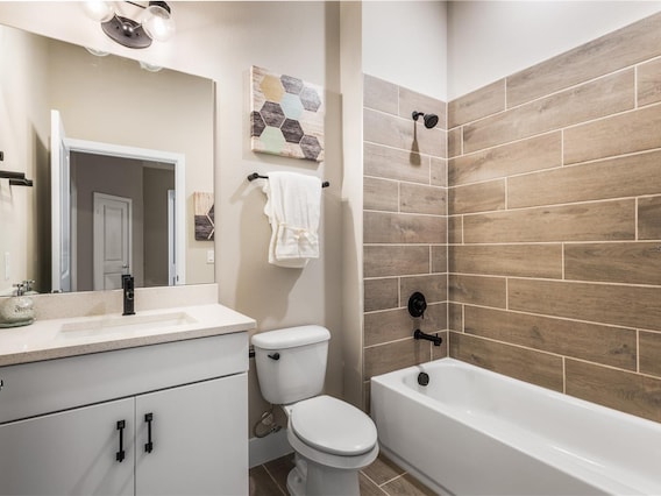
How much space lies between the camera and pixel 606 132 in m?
1.64

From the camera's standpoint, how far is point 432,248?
90.6 inches

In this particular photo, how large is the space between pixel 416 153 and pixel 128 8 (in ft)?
5.50

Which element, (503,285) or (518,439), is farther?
(503,285)

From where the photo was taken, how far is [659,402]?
1.50 meters

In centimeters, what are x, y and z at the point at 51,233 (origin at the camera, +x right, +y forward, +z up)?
(-113, 137, 6)

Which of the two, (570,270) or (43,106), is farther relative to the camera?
(570,270)

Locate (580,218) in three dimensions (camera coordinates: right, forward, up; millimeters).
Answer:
(1248, 1729, 148)

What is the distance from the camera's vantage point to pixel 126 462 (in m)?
1.10

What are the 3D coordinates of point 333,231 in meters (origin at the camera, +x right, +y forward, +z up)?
(0.02, 2.14, 0.11)

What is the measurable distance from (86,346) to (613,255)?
2.16 metres

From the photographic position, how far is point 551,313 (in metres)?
1.86

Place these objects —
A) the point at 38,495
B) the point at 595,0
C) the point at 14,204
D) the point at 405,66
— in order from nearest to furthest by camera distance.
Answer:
the point at 38,495 < the point at 14,204 < the point at 595,0 < the point at 405,66

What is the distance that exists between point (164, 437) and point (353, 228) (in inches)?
54.2

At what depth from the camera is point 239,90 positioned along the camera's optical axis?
5.90ft

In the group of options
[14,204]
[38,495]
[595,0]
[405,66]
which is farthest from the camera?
[405,66]

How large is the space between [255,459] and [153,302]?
1017mm

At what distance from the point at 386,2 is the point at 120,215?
6.37 ft

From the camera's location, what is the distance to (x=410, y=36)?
2.21 meters

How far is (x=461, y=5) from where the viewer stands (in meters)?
2.30

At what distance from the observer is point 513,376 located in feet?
6.63

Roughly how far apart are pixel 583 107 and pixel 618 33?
1.08ft

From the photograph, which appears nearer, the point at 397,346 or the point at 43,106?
the point at 43,106
